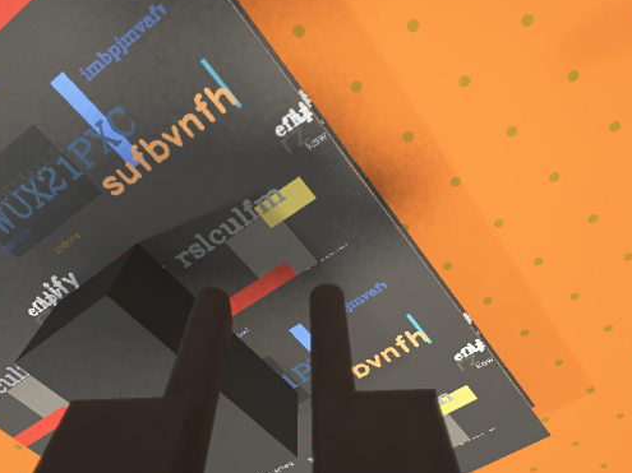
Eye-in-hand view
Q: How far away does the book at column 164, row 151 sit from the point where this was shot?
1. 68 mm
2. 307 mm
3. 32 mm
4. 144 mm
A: 4. 144 mm
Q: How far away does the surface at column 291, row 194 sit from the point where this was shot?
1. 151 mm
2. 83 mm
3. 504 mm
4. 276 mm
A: 1. 151 mm
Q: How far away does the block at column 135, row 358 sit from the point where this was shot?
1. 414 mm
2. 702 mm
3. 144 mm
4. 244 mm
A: 3. 144 mm
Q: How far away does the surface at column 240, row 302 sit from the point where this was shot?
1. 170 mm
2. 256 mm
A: 1. 170 mm
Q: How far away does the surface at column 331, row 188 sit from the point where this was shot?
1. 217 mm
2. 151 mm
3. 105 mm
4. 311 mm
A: 2. 151 mm
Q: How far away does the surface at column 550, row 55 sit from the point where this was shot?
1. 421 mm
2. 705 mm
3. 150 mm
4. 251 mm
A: 3. 150 mm
